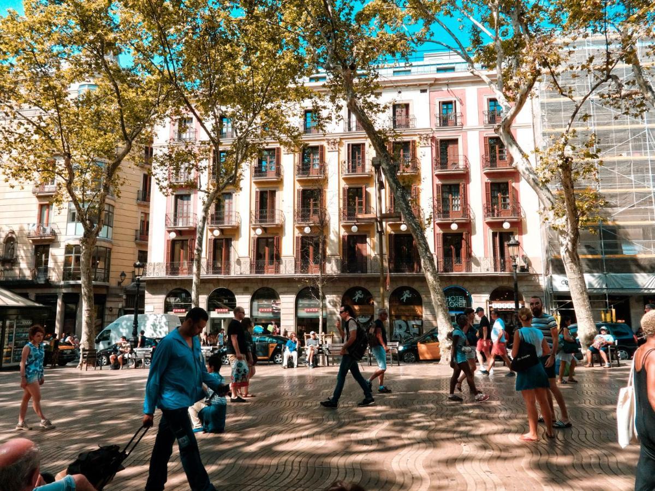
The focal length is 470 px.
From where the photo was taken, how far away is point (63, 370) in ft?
61.0

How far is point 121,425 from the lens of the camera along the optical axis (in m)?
7.21

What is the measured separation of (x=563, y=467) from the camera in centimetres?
469

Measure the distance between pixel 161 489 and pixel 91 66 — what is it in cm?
1800

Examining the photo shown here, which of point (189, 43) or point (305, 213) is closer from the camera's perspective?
point (189, 43)

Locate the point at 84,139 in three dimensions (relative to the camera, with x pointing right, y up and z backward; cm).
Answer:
(-1034, 453, -2011)

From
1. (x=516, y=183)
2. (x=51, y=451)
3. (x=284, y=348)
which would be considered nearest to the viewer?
(x=51, y=451)

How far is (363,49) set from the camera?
15875 millimetres

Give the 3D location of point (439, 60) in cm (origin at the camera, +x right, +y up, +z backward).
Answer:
(864, 1434, -3650)

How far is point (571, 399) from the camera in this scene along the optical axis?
28.2 ft

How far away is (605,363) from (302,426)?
41.1 feet

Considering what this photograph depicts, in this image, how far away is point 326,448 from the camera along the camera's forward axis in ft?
18.2

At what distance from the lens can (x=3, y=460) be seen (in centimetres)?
205

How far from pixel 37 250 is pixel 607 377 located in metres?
37.0

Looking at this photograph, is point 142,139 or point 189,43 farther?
point 142,139

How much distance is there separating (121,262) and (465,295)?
83.4 ft

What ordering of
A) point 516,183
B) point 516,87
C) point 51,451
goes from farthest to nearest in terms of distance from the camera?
point 516,183 > point 516,87 > point 51,451

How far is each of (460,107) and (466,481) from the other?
3104 centimetres

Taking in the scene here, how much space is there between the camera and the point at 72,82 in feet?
57.5

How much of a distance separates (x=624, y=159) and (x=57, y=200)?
29285 mm

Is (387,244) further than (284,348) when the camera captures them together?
Yes

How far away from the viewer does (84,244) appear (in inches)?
746

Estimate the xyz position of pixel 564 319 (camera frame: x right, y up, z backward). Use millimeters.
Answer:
(6332, -1994, -12625)
